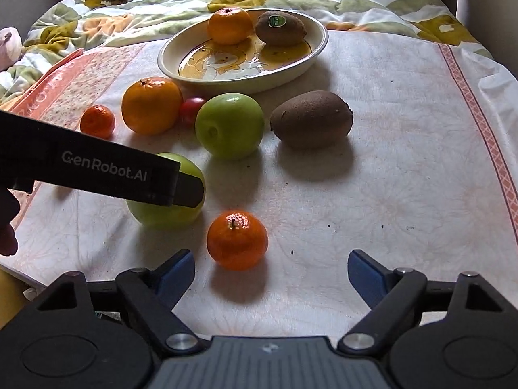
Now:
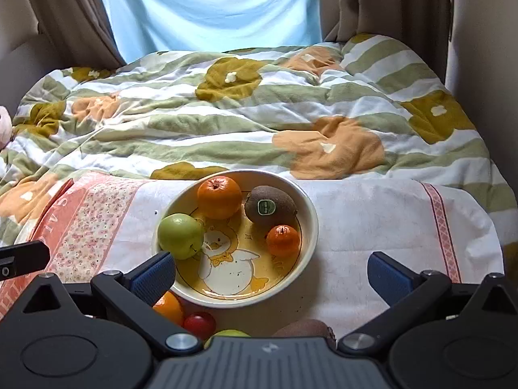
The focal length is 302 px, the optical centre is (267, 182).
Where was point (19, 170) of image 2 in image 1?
[26, 81]
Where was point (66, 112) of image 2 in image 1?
[77, 30]
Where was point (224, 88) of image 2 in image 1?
[236, 2]
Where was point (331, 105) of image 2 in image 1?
[340, 15]
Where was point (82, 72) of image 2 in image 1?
[94, 1]
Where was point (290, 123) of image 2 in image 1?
hidden
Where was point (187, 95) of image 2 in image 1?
[200, 9]
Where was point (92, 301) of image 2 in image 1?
on the gripper
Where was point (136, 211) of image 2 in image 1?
[144, 55]
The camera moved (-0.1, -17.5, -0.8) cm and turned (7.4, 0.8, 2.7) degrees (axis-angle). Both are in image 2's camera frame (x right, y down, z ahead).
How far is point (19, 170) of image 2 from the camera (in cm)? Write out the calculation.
Match in image 1: (26, 81)
Lens distortion: too large to triangulate
Depth ≈ 80.2 cm
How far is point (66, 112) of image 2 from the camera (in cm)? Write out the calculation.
Match in image 1: (77, 30)
Lens distortion: too large to triangulate
Depth ≈ 99.7 cm
